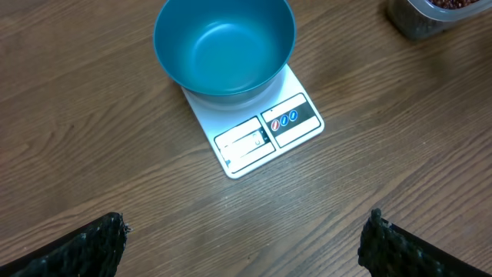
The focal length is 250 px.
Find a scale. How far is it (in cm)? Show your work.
Position in the image: (257, 127)
Edges: (206, 135), (301, 85)
Size in pixels = sqrt((301 - 206)^2 + (135 - 85)^2) = 107 px
Real size ≈ 15.3 cm
Depth = focal length * real size / size in pixels = 250 * 15.3 / 107 = 35.7 cm
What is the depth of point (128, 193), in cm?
34.6
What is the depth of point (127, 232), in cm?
33.1
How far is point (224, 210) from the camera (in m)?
0.335
